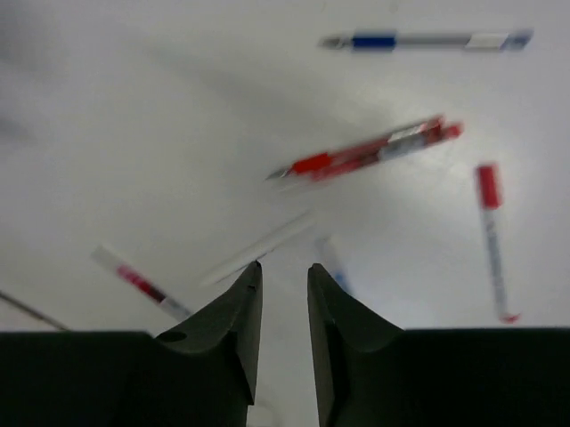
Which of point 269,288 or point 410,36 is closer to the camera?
point 410,36

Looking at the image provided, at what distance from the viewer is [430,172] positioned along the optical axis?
0.262 meters

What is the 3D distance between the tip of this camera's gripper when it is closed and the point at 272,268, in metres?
0.160

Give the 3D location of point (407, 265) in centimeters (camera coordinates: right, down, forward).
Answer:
(9.3, 3.8, 28.2)

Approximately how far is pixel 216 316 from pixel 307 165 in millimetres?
203

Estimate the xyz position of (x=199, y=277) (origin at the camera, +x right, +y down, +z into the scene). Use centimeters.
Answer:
(-8.4, 5.5, 32.3)

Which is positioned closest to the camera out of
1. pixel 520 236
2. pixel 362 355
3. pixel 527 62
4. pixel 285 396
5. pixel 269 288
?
pixel 362 355

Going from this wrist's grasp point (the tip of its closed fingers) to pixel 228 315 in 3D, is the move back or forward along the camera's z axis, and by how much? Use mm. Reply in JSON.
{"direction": "back", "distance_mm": 61}

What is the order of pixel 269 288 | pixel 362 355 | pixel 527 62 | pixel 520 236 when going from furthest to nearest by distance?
pixel 269 288 > pixel 520 236 > pixel 527 62 > pixel 362 355

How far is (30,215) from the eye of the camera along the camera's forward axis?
1.137ft

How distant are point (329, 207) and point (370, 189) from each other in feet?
0.115

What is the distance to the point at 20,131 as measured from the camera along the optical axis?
327 millimetres

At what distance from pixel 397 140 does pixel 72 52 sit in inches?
11.14

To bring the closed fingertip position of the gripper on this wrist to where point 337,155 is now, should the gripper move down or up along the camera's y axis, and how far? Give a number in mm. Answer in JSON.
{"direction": "up", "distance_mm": 70}

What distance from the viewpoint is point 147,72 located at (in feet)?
0.948

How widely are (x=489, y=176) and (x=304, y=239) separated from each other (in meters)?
0.148

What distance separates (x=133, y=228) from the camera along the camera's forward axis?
0.326 meters

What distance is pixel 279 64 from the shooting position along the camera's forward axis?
0.874ft

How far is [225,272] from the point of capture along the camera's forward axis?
0.317 metres

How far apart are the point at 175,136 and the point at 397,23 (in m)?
0.194

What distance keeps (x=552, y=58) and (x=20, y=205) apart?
0.470m

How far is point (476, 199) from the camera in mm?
260

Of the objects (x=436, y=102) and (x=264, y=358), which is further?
(x=264, y=358)

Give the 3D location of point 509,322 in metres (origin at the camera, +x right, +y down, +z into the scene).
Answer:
(0.174, 0.083, 0.276)

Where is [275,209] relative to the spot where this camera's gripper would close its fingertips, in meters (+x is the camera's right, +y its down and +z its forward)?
(-0.010, -0.029, 0.145)

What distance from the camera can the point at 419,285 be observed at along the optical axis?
0.931 ft

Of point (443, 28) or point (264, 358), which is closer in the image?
point (443, 28)
